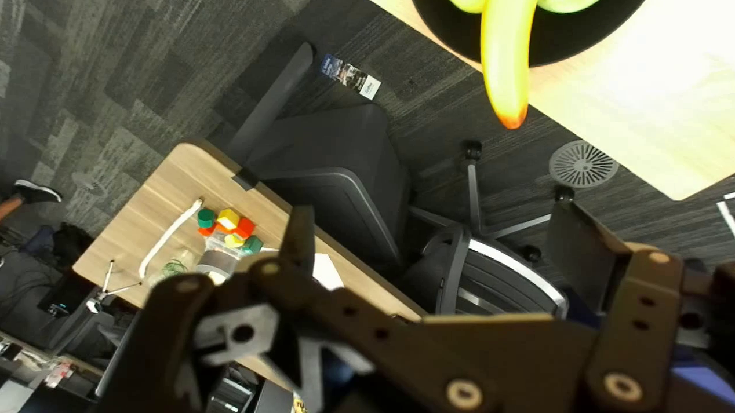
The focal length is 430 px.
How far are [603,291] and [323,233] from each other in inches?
38.59

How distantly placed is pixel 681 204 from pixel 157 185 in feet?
5.576

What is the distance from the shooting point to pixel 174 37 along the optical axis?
1.600 metres

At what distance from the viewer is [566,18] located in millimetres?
341

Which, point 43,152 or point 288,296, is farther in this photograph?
point 43,152

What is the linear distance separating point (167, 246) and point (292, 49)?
2.593ft

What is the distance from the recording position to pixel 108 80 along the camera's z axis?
185.4cm

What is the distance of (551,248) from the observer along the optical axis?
0.514ft

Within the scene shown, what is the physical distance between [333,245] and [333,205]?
0.291 metres

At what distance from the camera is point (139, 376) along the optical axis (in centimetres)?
7.5

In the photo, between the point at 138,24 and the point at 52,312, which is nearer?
the point at 138,24

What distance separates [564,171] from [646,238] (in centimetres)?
47.2

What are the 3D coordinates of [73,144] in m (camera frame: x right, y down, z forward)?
(-1.558, -0.329, 2.267)

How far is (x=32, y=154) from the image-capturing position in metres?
2.451

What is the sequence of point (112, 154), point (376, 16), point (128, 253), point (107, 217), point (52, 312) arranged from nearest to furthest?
1. point (128, 253)
2. point (376, 16)
3. point (112, 154)
4. point (107, 217)
5. point (52, 312)

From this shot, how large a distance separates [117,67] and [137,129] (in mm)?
336

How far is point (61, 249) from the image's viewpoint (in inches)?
119.84

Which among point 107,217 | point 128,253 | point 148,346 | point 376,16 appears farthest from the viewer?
point 107,217

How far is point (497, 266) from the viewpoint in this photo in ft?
4.334

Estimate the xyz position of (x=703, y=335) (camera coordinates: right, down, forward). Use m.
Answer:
(0.084, 0.032, 0.105)

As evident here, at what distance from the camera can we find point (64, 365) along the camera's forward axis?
334.1cm

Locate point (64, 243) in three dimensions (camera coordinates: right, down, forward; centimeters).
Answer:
(-213.4, 26.2, 301.3)

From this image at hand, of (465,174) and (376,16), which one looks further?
(465,174)
